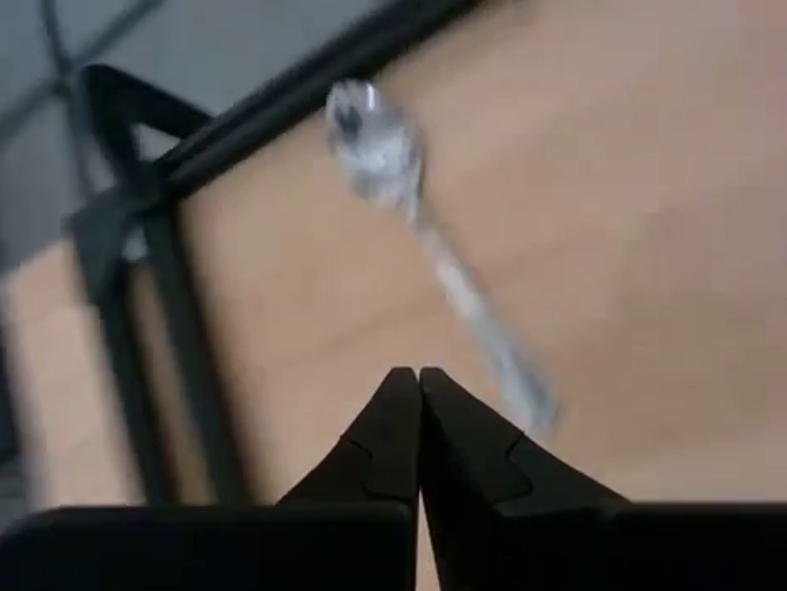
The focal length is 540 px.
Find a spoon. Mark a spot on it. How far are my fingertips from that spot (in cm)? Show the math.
Where the fingertips would meet: pixel (420, 399), depth ≈ 11.0 cm
Spoon: pixel (375, 140), depth ≈ 24.4 cm
Ahead = object depth - fingertip depth = 24.4 - 11.0 = 13.4 cm
Right of the fingertips ≈ -0.8 cm
Down from the fingertips ≈ -9.3 cm
Straight-line distance = √(ahead² + right² + down²) = √(13.4² + (-0.8)² + (-9.3)²) = 16.3 cm
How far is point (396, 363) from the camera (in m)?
0.263
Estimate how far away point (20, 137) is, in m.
1.913
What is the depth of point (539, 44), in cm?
23.4
